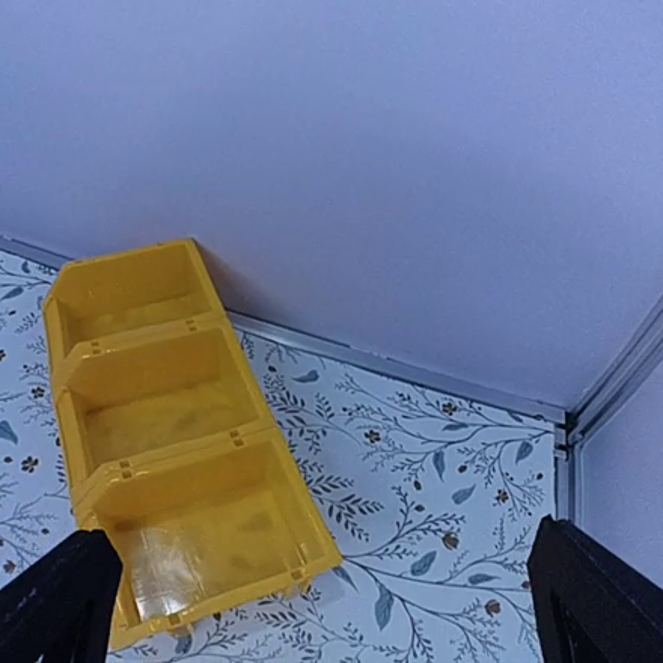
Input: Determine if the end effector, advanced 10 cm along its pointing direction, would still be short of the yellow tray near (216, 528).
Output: Yes
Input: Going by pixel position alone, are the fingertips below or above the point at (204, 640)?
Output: In the shot, the fingertips are above the point at (204, 640).
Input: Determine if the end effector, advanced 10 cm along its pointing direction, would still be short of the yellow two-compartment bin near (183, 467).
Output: Yes
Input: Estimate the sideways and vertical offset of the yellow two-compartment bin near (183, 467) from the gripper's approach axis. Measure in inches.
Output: The alignment correction needed for the yellow two-compartment bin near (183, 467) in the gripper frame is 3.8 in to the left and 7.1 in down.
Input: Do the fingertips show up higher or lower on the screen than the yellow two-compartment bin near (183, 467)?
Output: In the image, the fingertips appear lower than the yellow two-compartment bin near (183, 467).
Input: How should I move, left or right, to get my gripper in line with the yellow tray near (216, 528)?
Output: My answer: left.
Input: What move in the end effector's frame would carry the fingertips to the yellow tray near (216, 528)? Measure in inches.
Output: The TCP reaches the yellow tray near (216, 528) after a tool-frame translation of 3.3 in to the left, 10.1 in down and 8.5 in forward.
